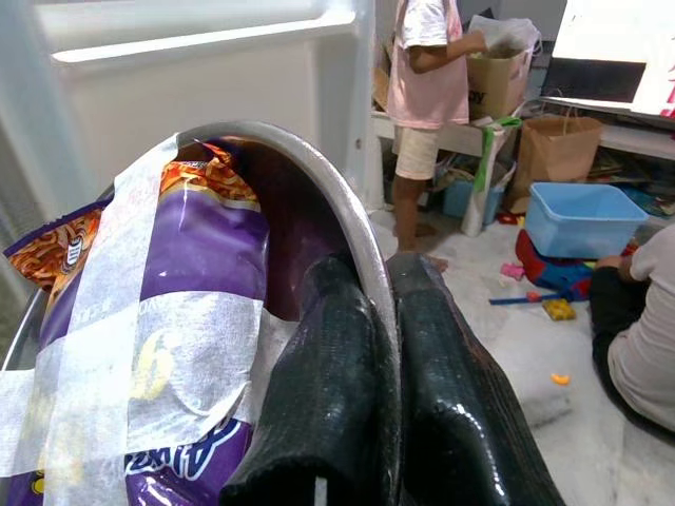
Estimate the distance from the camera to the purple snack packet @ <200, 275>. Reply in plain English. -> The range from the camera to the purple snack packet @ <200, 275> is 0.106 meters.
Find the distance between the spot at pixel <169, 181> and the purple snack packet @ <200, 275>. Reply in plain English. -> Between the spot at pixel <169, 181> and the purple snack packet @ <200, 275>, the distance is 0.035 meters.
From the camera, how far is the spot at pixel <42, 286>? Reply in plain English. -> The estimated depth of the spot at pixel <42, 286> from the camera is 0.155 meters.
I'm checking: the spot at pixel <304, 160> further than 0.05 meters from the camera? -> yes
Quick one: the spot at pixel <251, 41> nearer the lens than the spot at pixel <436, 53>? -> yes
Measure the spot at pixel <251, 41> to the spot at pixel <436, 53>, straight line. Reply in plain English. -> The 3D distance between the spot at pixel <251, 41> and the spot at pixel <436, 53> comes to 0.762 meters.
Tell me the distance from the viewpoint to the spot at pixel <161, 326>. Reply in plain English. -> The scene depth at the spot at pixel <161, 326> is 0.100 meters.
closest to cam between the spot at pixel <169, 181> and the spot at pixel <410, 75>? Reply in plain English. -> Of the spot at pixel <169, 181> and the spot at pixel <410, 75>, nearest the camera position is the spot at pixel <169, 181>.
